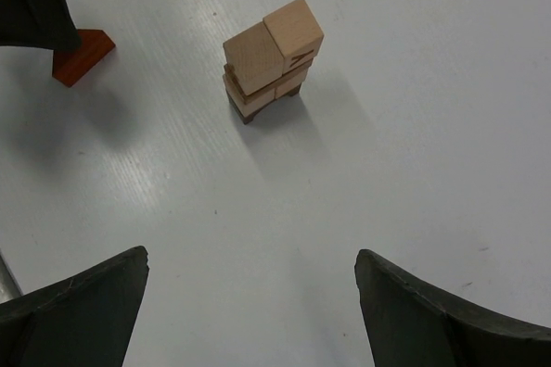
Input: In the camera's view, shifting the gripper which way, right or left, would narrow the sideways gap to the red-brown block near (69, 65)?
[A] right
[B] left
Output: [B] left
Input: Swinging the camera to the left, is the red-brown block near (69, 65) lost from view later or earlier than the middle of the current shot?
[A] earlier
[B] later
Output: [B] later
